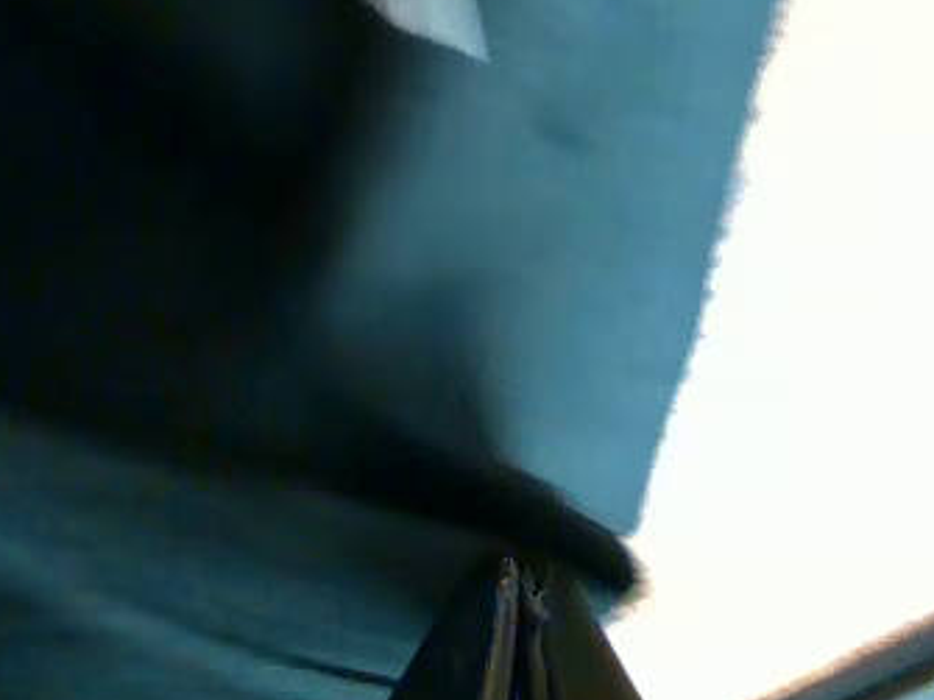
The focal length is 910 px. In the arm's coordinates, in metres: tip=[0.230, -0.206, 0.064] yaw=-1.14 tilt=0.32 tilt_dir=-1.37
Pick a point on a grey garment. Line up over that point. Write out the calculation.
Grey garment: at (79, 612)
Spot straight below the gripper: (404, 312)
Gap right in the picture ≈ -0.060 m
Gap up in the picture ≈ -0.053 m
Picture right, in the arm's axes = (cos(yaw), sin(yaw)) = (cos(-1.14), sin(-1.14)) = (0.418, -0.909)
Picture up, in the arm's axes = (-sin(yaw), cos(yaw)) = (0.909, 0.418)
Move = gap right × picture right + gap up × picture up = -0.060 × (0.418, -0.909) + (-0.053) × (0.909, 0.418) = (-0.073, 0.032) m
New position = tip + move = (0.230, -0.206) + (-0.073, 0.032) = (0.157, -0.174) m
Length of the move = √((-0.073)² + 0.032²) = 0.080 m
Already lined up (within 0.02 m)? 0.080 ≥ 0.02, so no
